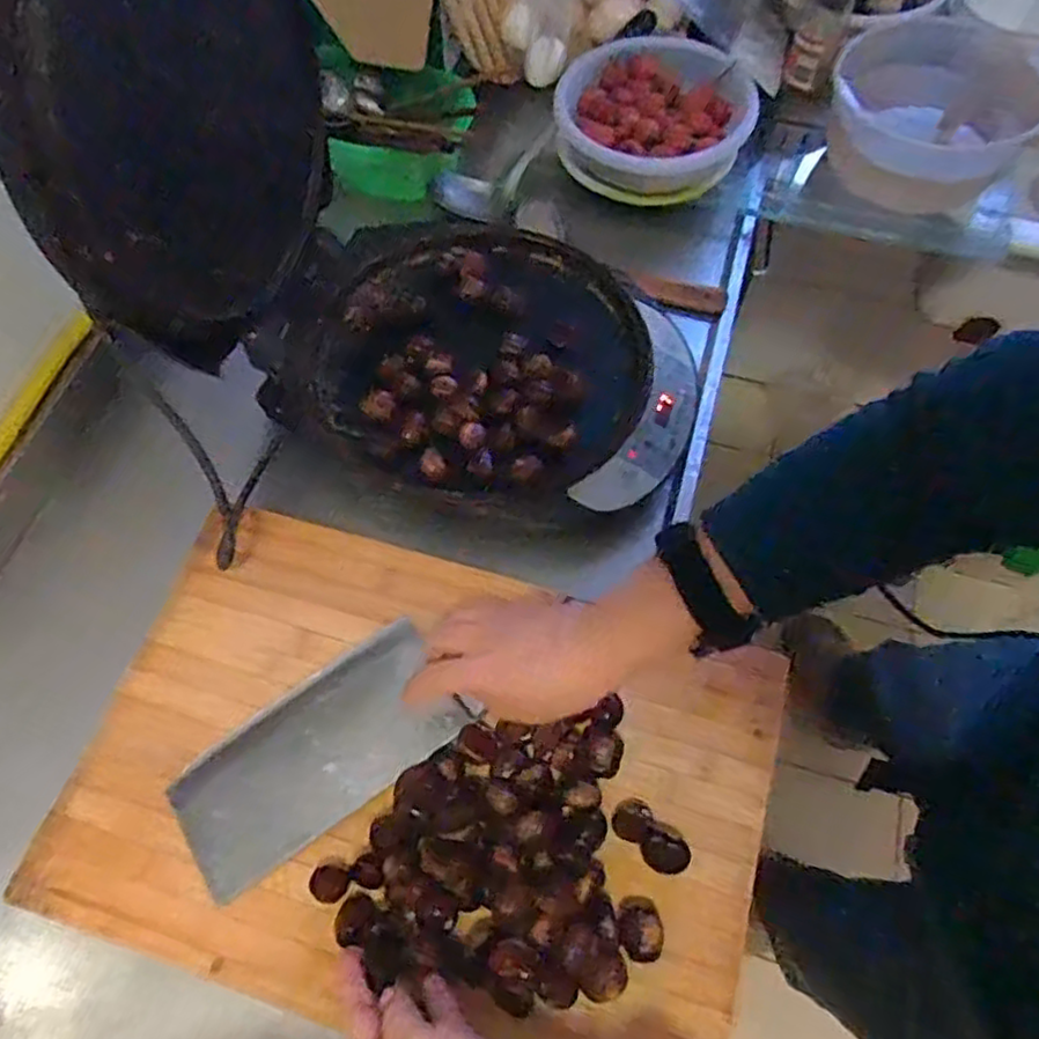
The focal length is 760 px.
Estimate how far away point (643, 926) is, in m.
0.470
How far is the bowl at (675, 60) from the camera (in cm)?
78.9
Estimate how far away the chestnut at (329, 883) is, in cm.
49.7
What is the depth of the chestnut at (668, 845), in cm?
50.1
